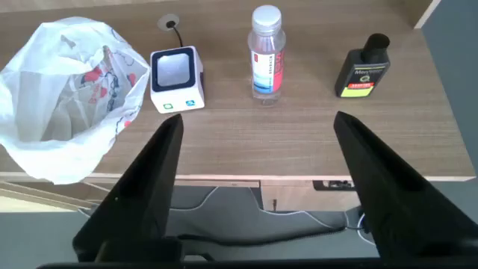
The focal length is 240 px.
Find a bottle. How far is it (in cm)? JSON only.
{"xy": [266, 39], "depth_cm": 33.9}
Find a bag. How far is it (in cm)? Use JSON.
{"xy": [75, 75], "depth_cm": 56.5}
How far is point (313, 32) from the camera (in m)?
0.569
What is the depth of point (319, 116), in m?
0.476
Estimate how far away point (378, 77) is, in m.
0.421
